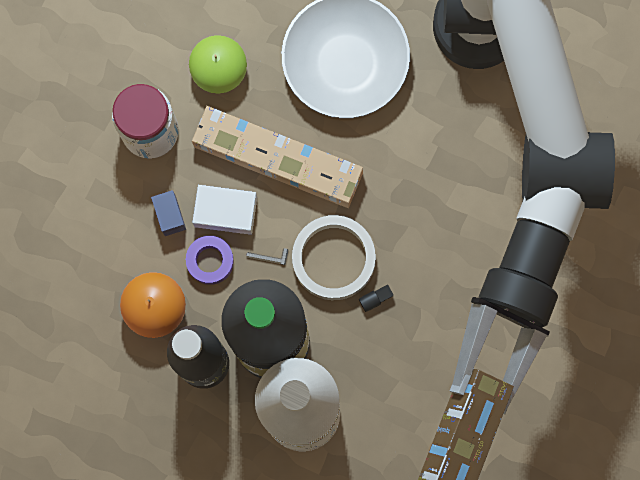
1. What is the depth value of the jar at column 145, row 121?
203 cm
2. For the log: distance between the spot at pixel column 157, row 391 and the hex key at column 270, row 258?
20 cm
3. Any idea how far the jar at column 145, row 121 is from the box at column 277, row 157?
17 cm
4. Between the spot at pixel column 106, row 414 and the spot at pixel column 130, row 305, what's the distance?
14 cm
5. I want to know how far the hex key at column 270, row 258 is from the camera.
211 cm
